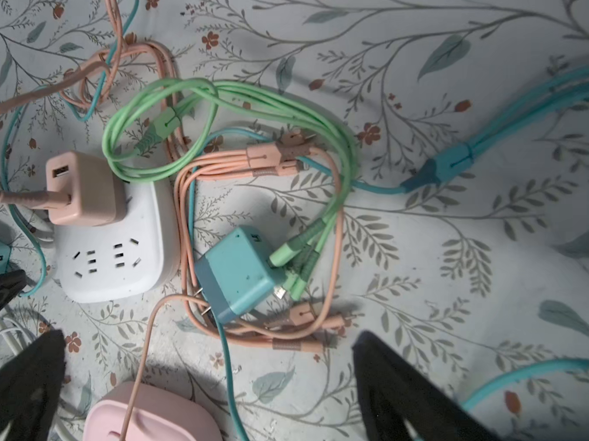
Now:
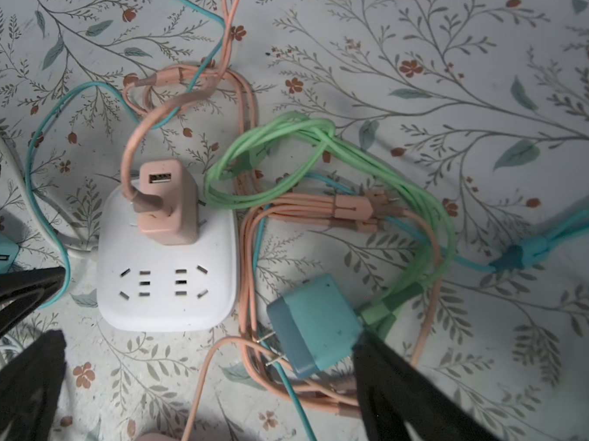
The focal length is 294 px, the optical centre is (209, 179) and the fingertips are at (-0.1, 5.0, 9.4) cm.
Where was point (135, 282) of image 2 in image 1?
[84, 261]
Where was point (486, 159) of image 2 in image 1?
[409, 69]
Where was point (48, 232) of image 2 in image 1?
[25, 231]
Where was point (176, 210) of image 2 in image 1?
[75, 197]
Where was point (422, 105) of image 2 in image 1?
[338, 25]
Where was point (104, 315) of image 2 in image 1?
[67, 293]
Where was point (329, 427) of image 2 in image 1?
[269, 360]
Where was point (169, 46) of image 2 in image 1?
[96, 32]
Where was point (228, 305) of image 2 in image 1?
[158, 268]
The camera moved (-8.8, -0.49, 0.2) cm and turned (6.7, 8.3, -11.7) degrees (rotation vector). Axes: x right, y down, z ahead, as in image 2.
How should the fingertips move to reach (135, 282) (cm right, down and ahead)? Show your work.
Match in image 1: (84, 261)
Lens distortion: small
Corrected for the turn = (84, 261) rotated by (-6.7, -8.3, 11.7) degrees = (4, 272)
Shift in x = 4 - 135 = -131 px
Pixels from centre = 4 - 209 = -205 px
Depth = (focal length × move right - pixels from centre × move ahead) / shift = (294 × (-8.8) - (-205) × 0.2) / (-131) = (-2587.2 - (-41)) / (-131) = -2546.2 / (-131) = 19.4 cm
Right of the camera ≈ -4.9 cm
Down from the camera ≈ 6.4 cm
Offset = (right, down, depth) - fingertips = (-4.9, 6.4, 19.4) - (-0.1, 5.0, 9.4) = (-4.8, 1.4, 10.0) cm
If I closed now, would that point be between the fingertips? no
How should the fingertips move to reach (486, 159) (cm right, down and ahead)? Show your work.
Match in image 1: (409, 69)
Lens distortion: small
Corrected for the turn = (409, 69) rotated by (-6.7, -8.3, 11.7) degrees = (360, 147)
Shift in x = 360 - 486 = -126 px
Pixels from centre = 360 - 209 = 151 px
Depth = (focal length × move right - pixels from centre × move ahead) / shift = (294 × (-8.8) - 151 × 0.2) / (-126) = (-2587.2 - 30.2) / (-126) = -2617.4 / (-126) = 20.8 cm
Right of the camera ≈ 19.7 cm
Down from the camera ≈ -1.3 cm
Offset = (right, down, depth) - fingertips = (19.7, -1.3, 20.8) - (-0.1, 5.0, 9.4) = (19.8, -6.3, 11.4) cm
If I closed now, would that point be between the fingertips? no
